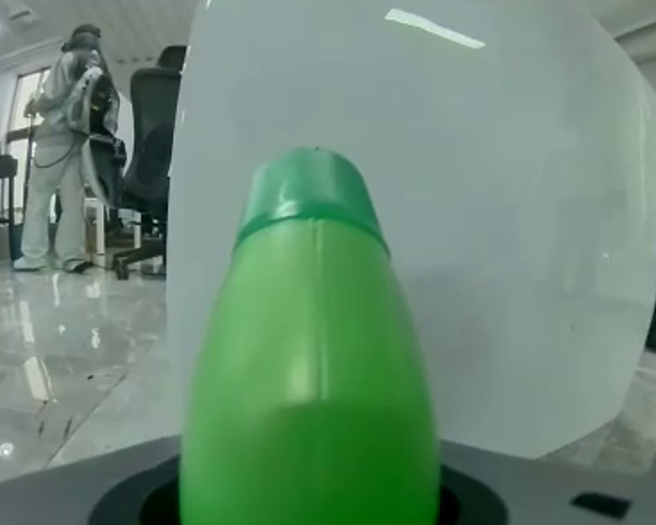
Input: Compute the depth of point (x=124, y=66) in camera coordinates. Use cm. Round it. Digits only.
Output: 309
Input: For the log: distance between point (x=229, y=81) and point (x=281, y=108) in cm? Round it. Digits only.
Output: 4
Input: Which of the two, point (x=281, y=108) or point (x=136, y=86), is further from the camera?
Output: point (x=136, y=86)
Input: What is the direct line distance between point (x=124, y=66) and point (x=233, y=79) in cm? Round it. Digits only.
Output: 523
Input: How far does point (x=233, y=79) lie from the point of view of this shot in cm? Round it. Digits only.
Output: 15
